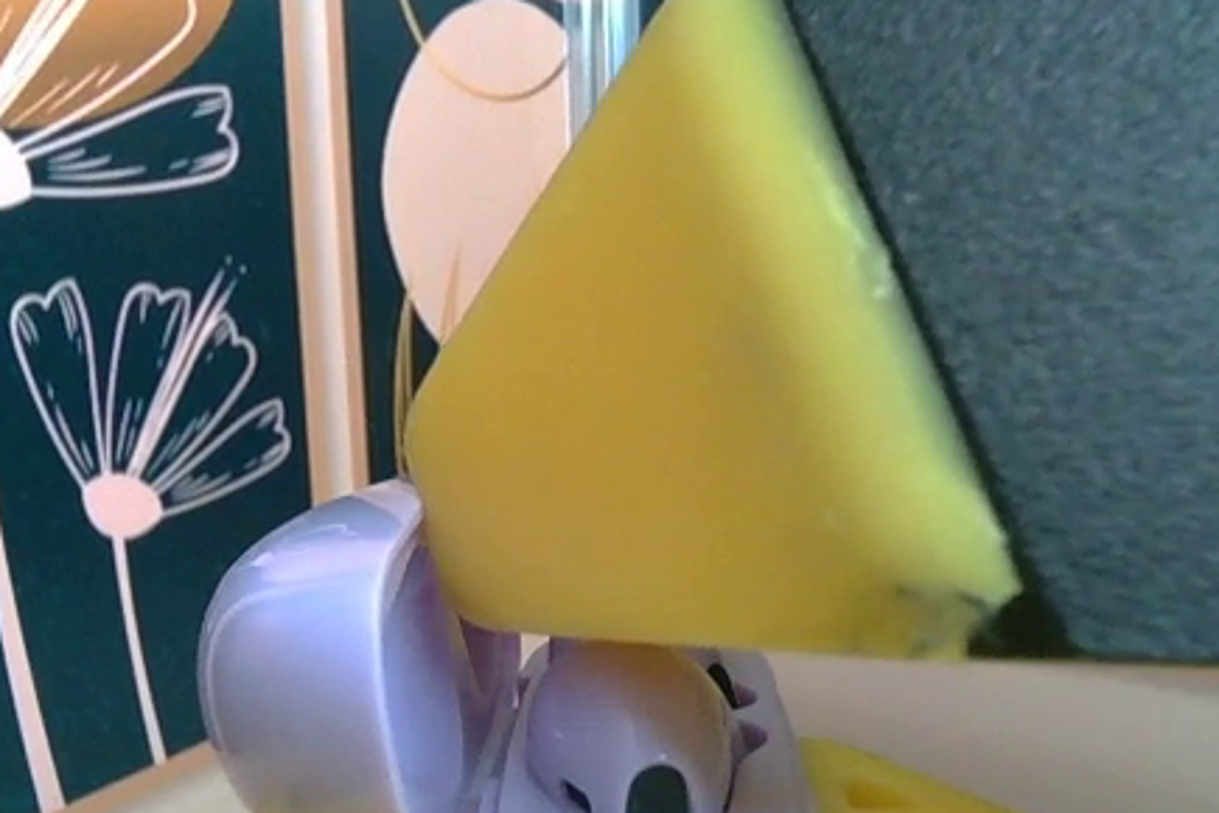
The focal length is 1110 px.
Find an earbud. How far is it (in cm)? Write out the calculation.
Pixel: (631, 727)
Edges: (525, 737), (734, 756)
Size in pixels = sqrt((734 - 525)**2 + (756 - 737)**2) = 210 px
Real size ~ 1.3 cm
Depth = focal length * real size / size in pixels = 1110 * 1.3 / 210 = 6.9 cm
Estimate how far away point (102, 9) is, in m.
0.51
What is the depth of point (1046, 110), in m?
0.05
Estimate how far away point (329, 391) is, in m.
0.63
